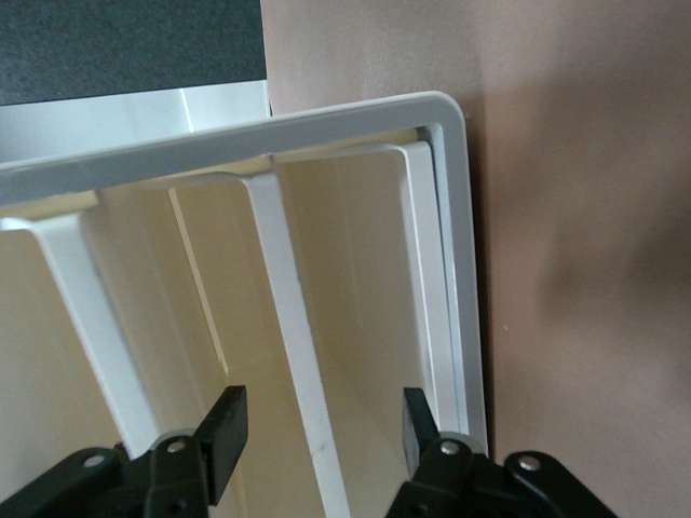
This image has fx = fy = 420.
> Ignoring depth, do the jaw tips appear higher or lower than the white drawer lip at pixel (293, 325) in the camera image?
The jaw tips are lower in the camera image.
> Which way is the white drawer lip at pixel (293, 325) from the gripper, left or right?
I'd say left.
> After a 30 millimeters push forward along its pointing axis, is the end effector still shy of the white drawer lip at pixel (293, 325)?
no
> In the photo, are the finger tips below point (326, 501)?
No.
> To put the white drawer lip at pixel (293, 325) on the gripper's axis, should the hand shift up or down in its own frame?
Move up.
